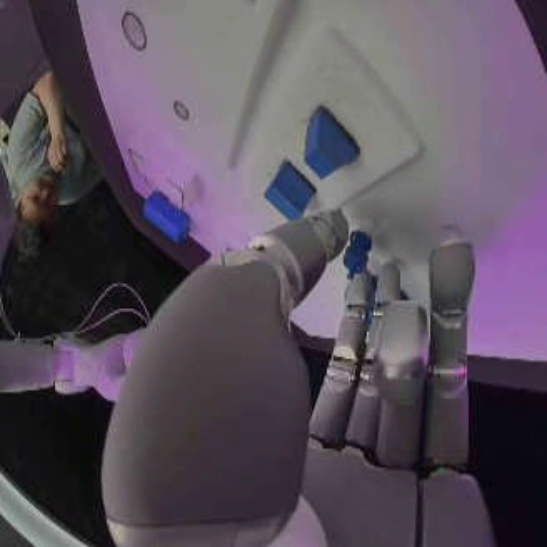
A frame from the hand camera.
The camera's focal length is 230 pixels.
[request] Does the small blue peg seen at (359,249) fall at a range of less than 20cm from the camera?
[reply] Yes
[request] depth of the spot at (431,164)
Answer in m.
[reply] 0.078m
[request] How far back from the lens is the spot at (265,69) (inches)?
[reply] 3.5in
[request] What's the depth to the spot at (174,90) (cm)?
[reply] 12.0cm
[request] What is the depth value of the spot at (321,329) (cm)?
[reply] 36.1cm
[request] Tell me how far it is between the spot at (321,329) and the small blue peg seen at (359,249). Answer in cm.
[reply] 26.0cm
